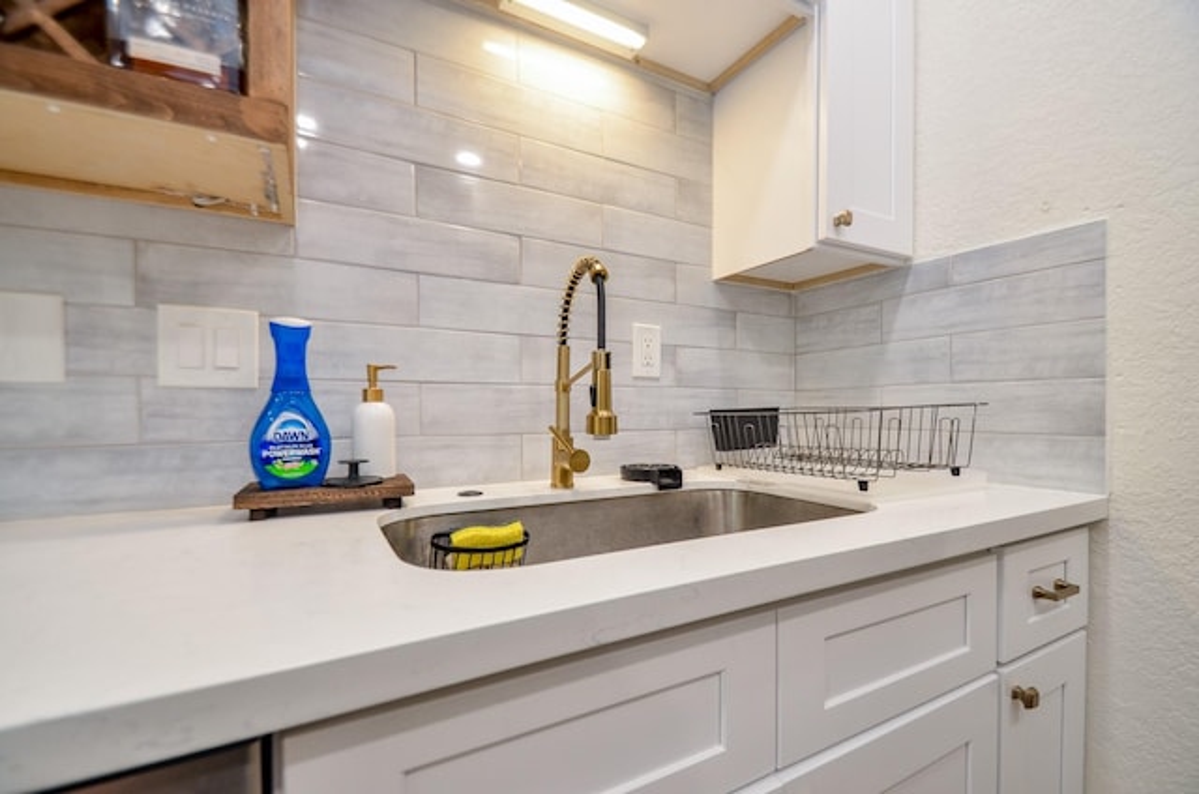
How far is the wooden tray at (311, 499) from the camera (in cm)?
73.3
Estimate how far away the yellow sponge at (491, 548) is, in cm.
69.4
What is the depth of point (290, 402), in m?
0.762
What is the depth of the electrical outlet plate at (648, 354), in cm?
123.0
